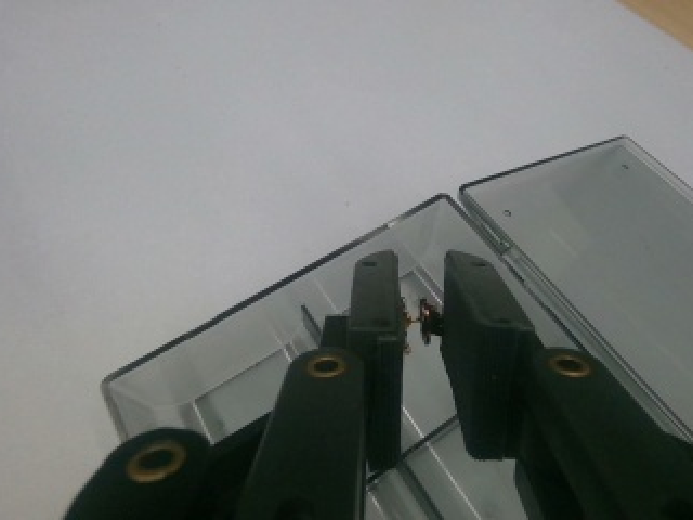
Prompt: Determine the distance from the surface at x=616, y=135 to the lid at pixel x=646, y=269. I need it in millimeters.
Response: 83

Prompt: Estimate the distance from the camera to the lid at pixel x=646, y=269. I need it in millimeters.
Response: 199

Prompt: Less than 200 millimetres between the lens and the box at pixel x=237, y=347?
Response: yep

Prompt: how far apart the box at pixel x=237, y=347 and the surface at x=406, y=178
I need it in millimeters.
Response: 116

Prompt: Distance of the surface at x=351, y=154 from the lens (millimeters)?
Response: 237

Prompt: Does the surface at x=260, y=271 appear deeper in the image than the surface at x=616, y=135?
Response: nope

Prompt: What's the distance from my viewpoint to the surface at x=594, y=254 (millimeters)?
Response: 205

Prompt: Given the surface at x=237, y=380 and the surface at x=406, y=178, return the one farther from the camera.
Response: surface at x=406, y=178

